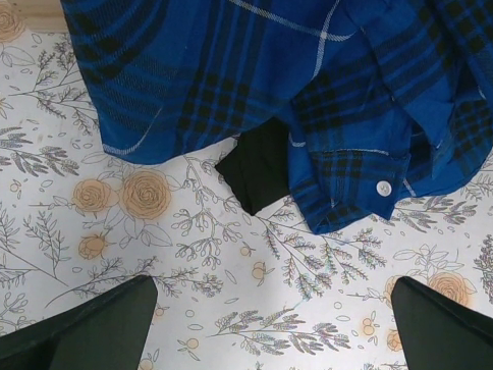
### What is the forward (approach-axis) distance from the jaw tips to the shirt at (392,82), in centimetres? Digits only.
12.9

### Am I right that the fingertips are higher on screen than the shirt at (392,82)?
no

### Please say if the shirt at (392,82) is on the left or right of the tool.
right

